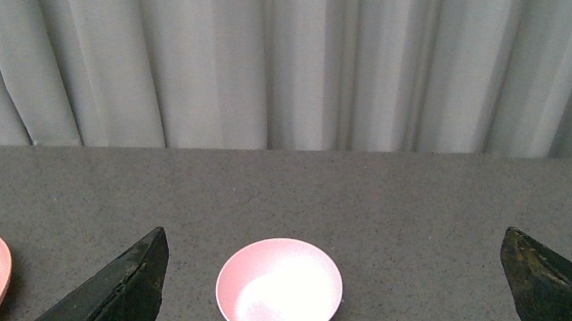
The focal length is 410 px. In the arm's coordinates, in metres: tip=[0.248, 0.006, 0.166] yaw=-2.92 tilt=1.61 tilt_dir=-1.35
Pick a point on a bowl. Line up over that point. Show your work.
Bowl: at (279, 284)
Where the gripper would land: below the image
Error right in the image ≈ -0.028 m
Error up in the image ≈ 0.245 m
Image right, in the arm's axes = (cos(yaw), sin(yaw)) = (cos(-2.92), sin(-2.92)) = (-0.976, -0.220)
Image up, in the arm's axes = (-sin(yaw), cos(yaw)) = (0.220, -0.976)
Move = error right × image right + error up × image up = -0.028 × (-0.976, -0.220) + 0.245 × (0.220, -0.976) = (0.081, -0.233) m
Target = tip + move = (0.248, 0.006) + (0.081, -0.233) = (0.329, -0.227) m
Length of the move = √(0.081² + (-0.233)²) = 0.247 m
Lined up before the move (within 0.02 m)? 0.247 ≥ 0.02, so no
